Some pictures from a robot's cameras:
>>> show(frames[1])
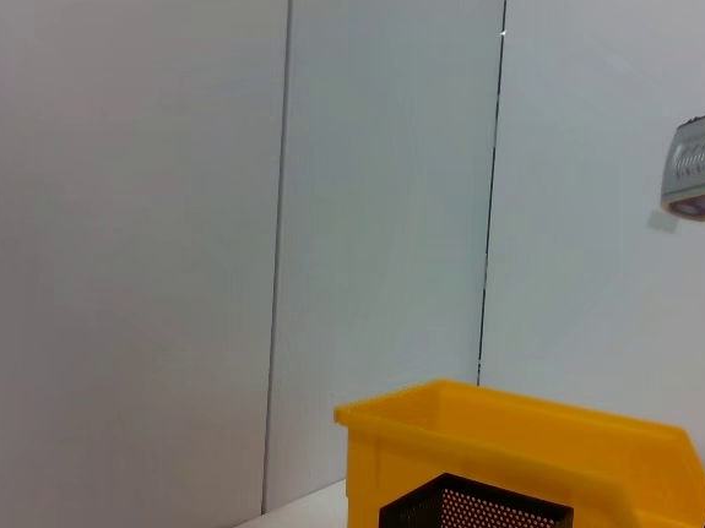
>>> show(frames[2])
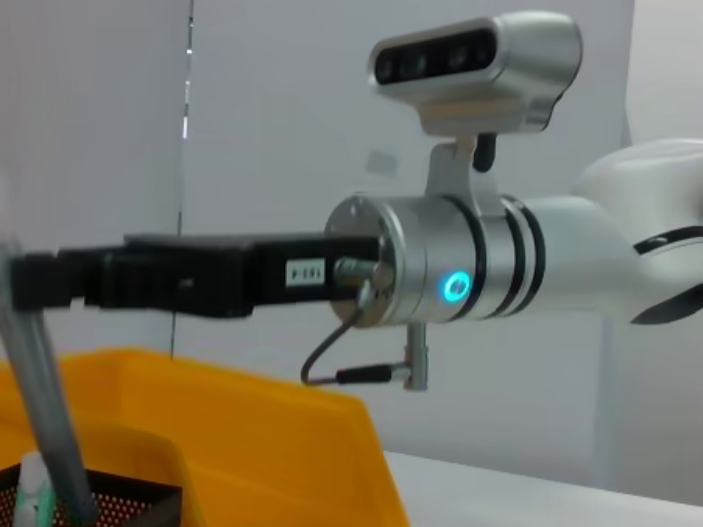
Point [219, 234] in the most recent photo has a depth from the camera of 93.1 cm.
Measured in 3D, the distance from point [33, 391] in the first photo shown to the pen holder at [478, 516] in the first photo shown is 26.7 cm.
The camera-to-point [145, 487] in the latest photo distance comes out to 37.5 cm.
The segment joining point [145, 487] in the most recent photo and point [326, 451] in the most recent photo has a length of 15.3 cm.
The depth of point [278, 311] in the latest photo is 92.1 cm.
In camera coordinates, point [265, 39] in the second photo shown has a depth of 91.2 cm.
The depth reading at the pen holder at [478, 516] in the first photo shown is 40.5 cm.
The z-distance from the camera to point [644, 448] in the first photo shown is 50.7 cm.
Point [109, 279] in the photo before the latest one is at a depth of 48.4 cm.
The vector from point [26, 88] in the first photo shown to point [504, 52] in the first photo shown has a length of 66.1 cm.
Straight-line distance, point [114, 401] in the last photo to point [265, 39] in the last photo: 44.4 cm.
